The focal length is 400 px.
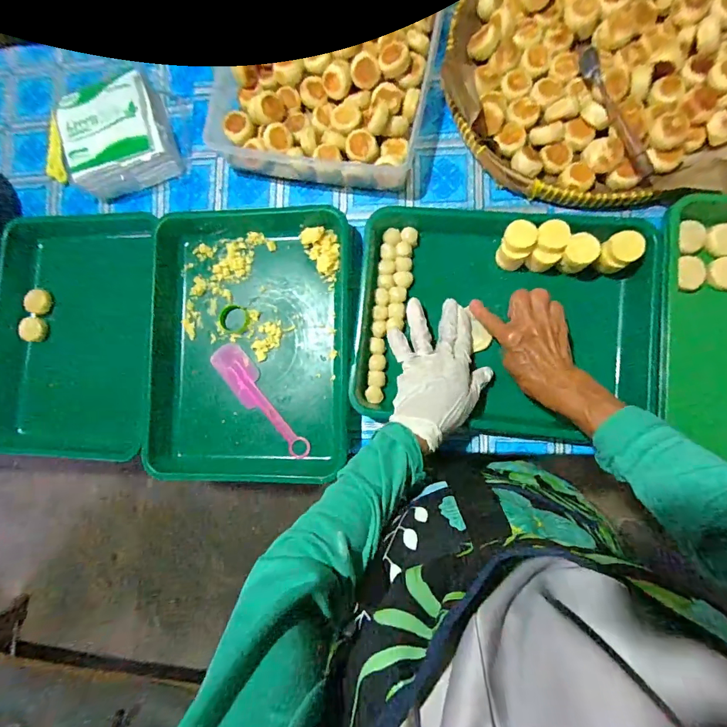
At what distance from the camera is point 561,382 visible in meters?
0.428

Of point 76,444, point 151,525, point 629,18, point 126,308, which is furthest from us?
point 151,525

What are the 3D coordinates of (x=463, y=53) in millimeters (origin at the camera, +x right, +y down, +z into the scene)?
(133, -415, 531)

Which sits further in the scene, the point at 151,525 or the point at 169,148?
the point at 151,525

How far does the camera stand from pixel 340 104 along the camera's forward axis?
1.761 ft

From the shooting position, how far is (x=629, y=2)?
19.98 inches

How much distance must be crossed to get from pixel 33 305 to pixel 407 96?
25.00 inches

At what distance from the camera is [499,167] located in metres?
0.519

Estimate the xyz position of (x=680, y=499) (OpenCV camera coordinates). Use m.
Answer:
(0.270, 0.115, 0.337)

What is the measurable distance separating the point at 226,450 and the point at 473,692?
46.5 centimetres

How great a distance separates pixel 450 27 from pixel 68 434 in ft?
2.825

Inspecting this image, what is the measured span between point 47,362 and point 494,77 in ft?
2.657

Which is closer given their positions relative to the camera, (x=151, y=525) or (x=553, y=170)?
(x=553, y=170)

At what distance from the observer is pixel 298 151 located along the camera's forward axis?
1.759 ft

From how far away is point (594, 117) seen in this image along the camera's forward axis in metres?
0.506

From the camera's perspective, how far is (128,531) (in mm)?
1286

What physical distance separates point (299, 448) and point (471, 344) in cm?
26.6

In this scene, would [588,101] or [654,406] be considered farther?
[588,101]

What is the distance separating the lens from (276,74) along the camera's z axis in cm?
54.2

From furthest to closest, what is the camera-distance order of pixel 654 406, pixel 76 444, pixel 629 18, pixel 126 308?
1. pixel 126 308
2. pixel 76 444
3. pixel 629 18
4. pixel 654 406

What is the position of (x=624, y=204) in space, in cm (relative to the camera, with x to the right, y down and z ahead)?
(33.2, -20.3, 50.5)

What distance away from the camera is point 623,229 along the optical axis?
0.479 meters

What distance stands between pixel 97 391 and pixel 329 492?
580 mm
